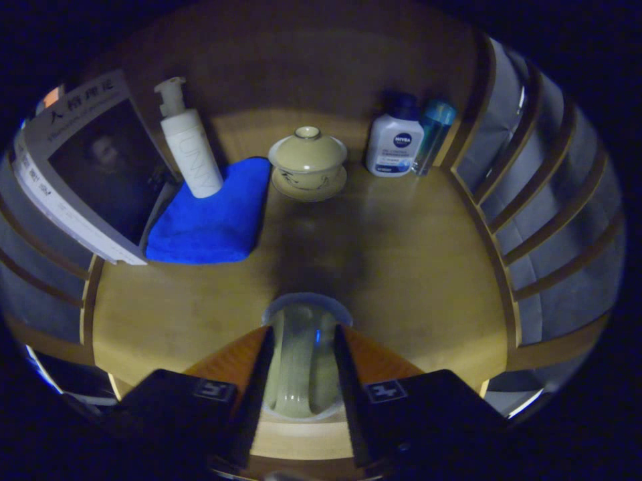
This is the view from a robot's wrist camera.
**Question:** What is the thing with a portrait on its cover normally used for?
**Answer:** It is a book, which is used for reading.

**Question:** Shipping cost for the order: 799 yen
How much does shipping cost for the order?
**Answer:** 799 yen

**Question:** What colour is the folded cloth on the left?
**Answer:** The folded cloth is bright blue.

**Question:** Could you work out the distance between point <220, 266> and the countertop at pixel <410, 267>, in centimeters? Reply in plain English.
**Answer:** Straight line: 17.9 cm.

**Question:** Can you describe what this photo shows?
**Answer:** A wide-angle view looks over a wooden surface with slatted sides, with a book, a folded cloth, several bottles and a lidded cup on a saucer towards the back. At the front, a pair of gripper fingers is around a pale, rounded vessel.

